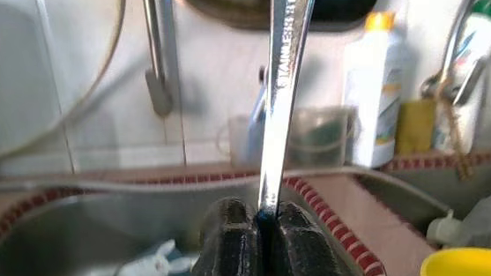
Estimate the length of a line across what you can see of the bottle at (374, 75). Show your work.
Actual size ≈ 22.3 cm
Opposite edges: (372, 167), (376, 12)
Size in the image = √((376 - 372)² + (167 - 12)²) = 155 px
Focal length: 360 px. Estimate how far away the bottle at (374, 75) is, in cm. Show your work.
Depth = focal length × actual size / size in the image = 360 × 22.3 / 155 = 51.8 cm
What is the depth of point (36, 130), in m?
0.555
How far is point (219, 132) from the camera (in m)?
0.602
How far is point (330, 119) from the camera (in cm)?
52.0
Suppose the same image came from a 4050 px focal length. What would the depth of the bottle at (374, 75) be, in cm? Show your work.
Depth = focal length × actual size / size in the image = 4050 × 22.3 / 155 = 582.7 cm
